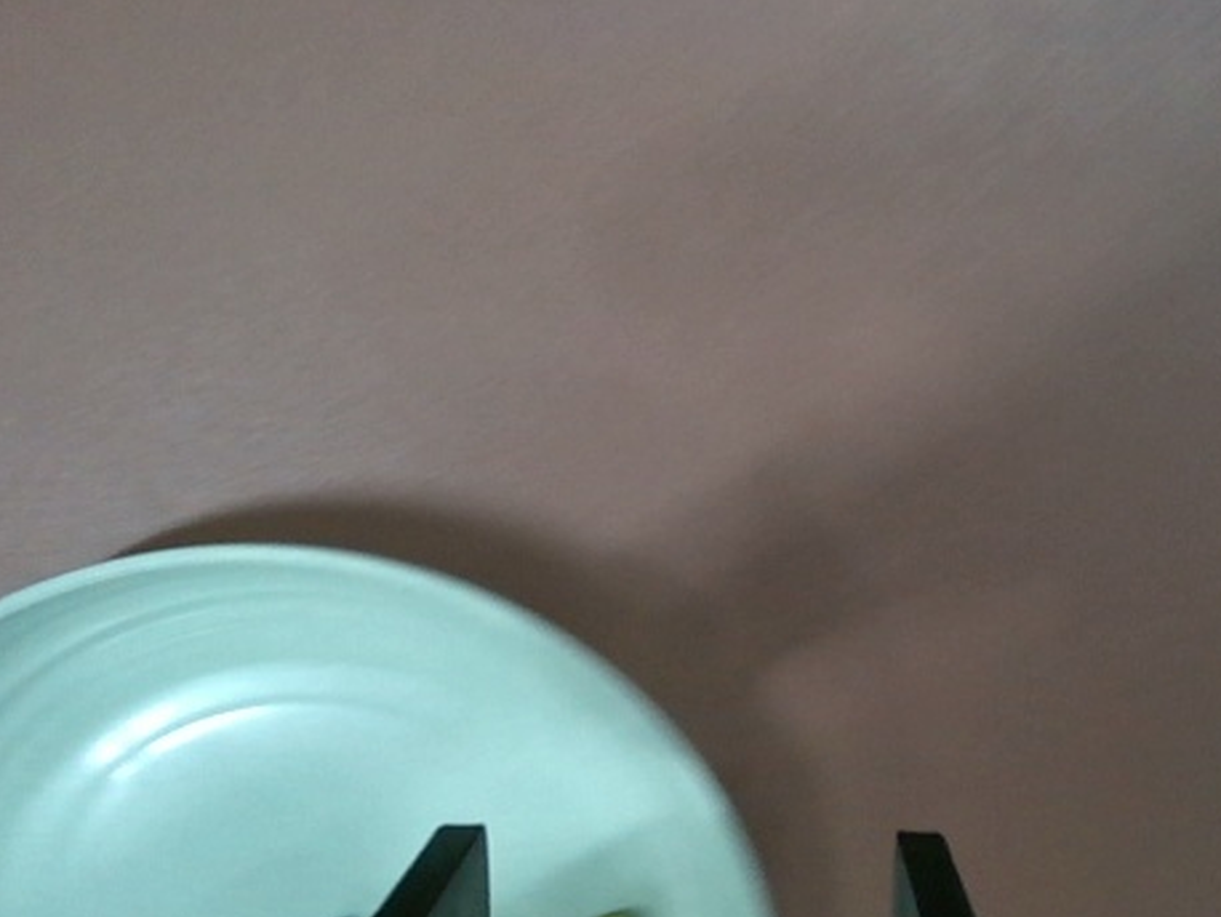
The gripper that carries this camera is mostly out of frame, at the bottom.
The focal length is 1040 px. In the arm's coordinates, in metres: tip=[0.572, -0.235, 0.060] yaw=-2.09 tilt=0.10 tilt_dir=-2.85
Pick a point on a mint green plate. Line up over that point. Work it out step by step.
Mint green plate: at (174, 761)
Where the gripper would land: (686, 796)
Error right in the image: about -0.108 m
Error up in the image: about 0.004 m
Image right, in the arm's axes = (cos(yaw), sin(yaw)) = (cos(-2.09), sin(-2.09)) = (-0.496, -0.868)
Image up, in the arm's axes = (-sin(yaw), cos(yaw)) = (0.868, -0.496)
Move = error right * image right + error up * image up = -0.108 * (-0.496, -0.868) + 0.004 * (0.868, -0.496) = (0.057, 0.092) m
New position = tip + move = (0.572, -0.235) + (0.057, 0.092) = (0.629, -0.143) m
Length of the move = sqrt(0.057^2 + 0.092^2) = 0.108 m
Lined up to begin with (within 0.02 m)? 0.108 >= 0.02, so no
